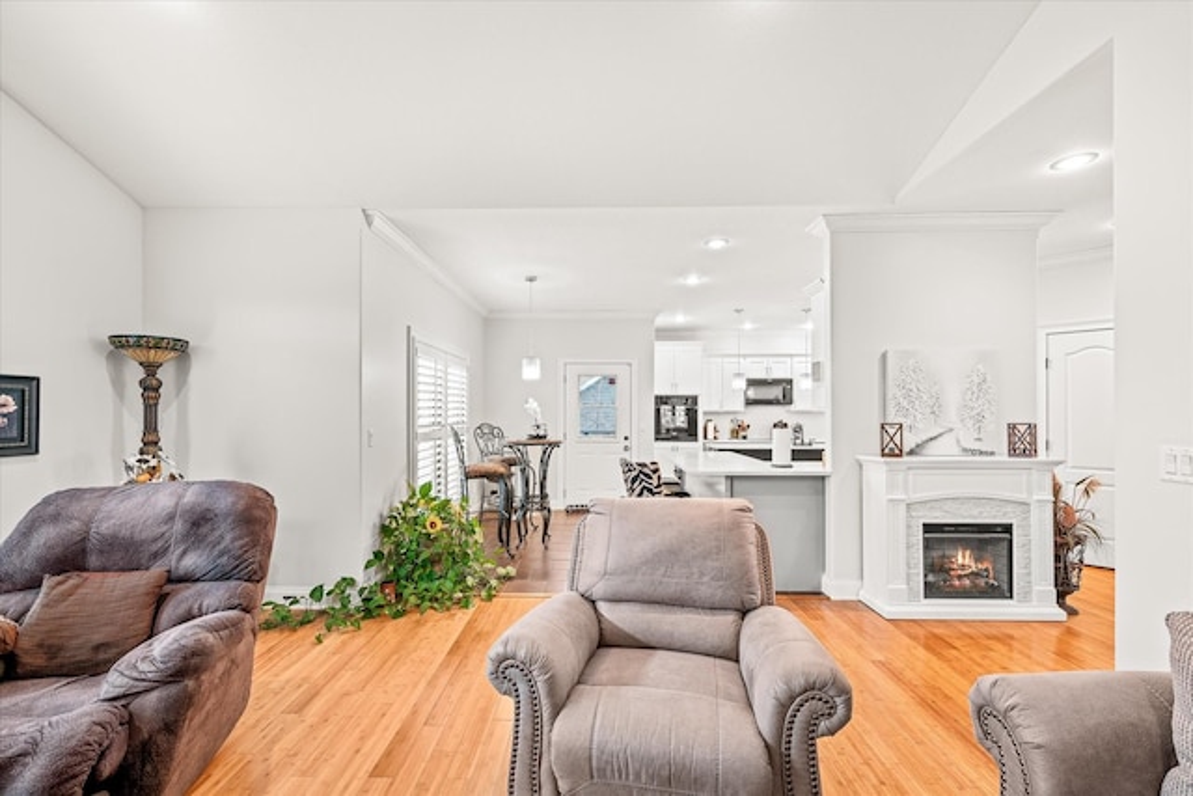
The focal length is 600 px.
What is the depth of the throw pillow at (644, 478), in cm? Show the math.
Edge pixels: (621, 477), (662, 477)
Actual size ≈ 28.9 cm
Size in pixels = 662 - 621 = 41 px
Depth = focal length · actual size / size in pixels = 600 · 28.9 / 41 = 422.9 cm
